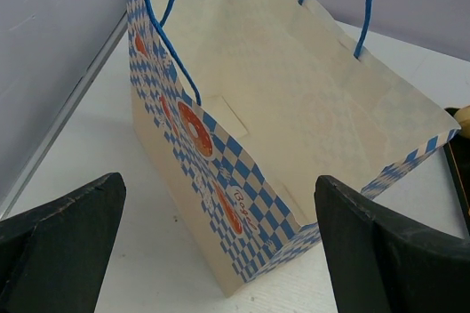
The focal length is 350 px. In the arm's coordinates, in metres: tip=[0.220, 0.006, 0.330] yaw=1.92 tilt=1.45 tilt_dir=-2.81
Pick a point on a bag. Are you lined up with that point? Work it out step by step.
Bag: pixel (295, 110)
Spot straight below the gripper: (181, 297)
Error right in the image ~ 0.109 m
Error up in the image ~ 0.185 m
Image right, in the arm's axes = (cos(yaw), sin(yaw)) = (cos(1.92), sin(1.92)) = (-0.342, 0.940)
Image up, in the arm's axes = (-sin(yaw), cos(yaw)) = (-0.940, -0.342)
Move = error right * image right + error up * image up = 0.109 * (-0.342, 0.940) + 0.185 * (-0.940, -0.342) = (-0.211, 0.039) m
New position = tip + move = (0.220, 0.006) + (-0.211, 0.039) = (0.009, 0.045) m
Distance to move = sqrt((-0.211)**2 + 0.039**2) = 0.215 m
Lined up (within 0.02 m)? 0.215 >= 0.02, so no
